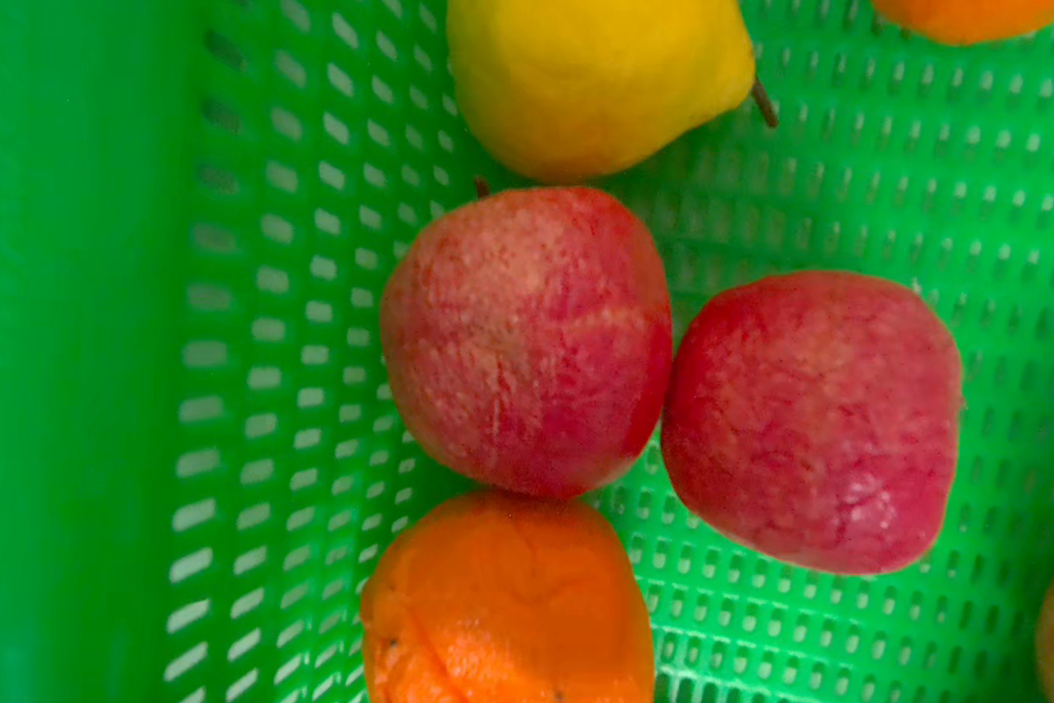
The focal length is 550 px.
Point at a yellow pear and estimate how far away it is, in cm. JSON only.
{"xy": [599, 42], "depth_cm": 9.2}
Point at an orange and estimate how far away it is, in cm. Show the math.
Location: (510, 668)
Edge pixels: (366, 677), (653, 659)
Span in pixels = √((653 - 366)² + (677 - 659)²) = 288 px
Physical span ≈ 5.8 cm
Distance from the camera = focal length · physical span / span in pixels = 550 · 5.8 / 288 = 11.1 cm
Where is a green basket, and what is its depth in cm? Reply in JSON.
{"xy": [163, 114], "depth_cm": 6.6}
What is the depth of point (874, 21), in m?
0.127
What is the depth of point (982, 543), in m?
0.139
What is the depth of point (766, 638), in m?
0.148
